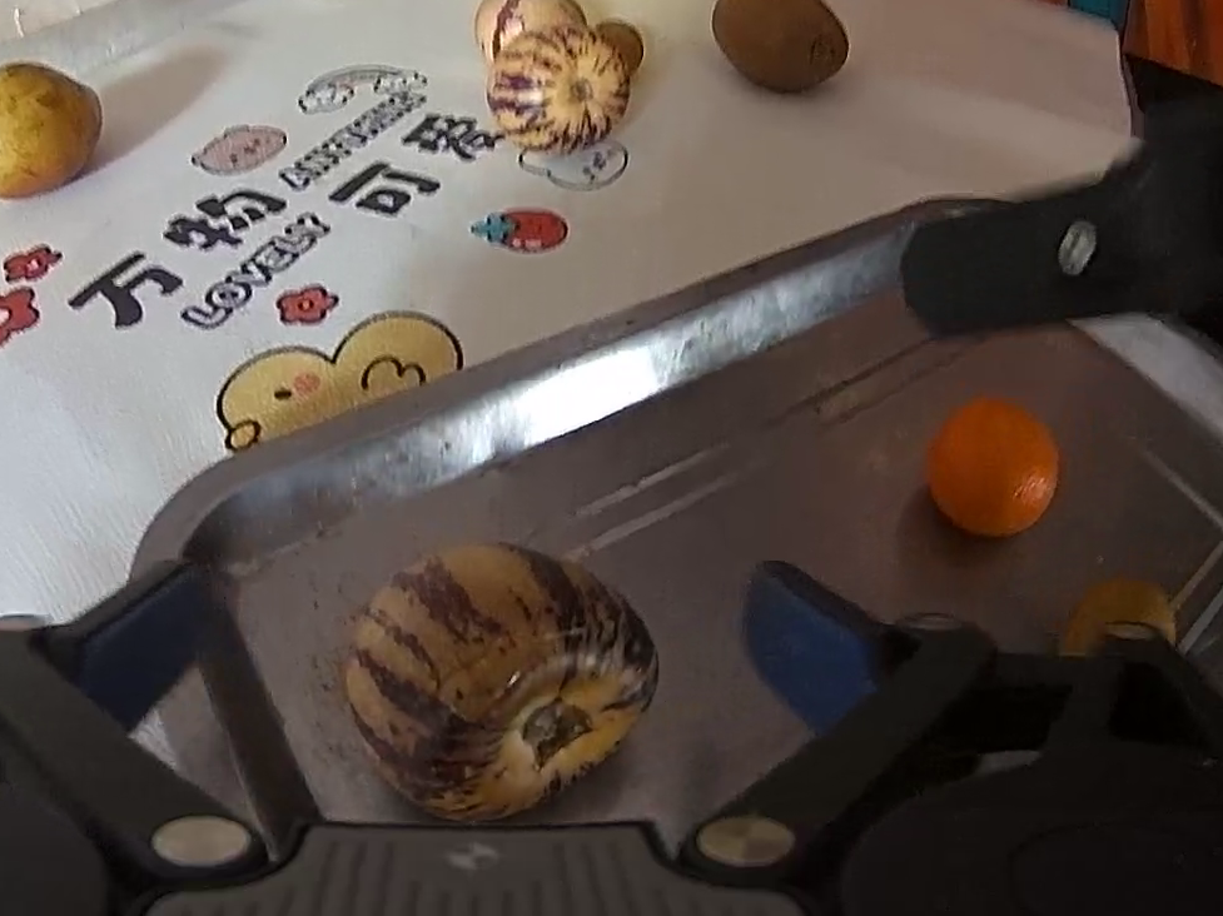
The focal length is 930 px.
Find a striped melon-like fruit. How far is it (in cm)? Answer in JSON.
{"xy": [496, 668], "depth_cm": 13.9}
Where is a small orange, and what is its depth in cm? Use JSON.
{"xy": [989, 464], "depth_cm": 19.4}
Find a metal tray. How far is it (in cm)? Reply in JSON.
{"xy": [725, 426], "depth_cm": 23.8}
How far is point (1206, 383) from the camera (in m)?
0.23
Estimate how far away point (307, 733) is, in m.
0.18
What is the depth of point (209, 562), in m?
0.20
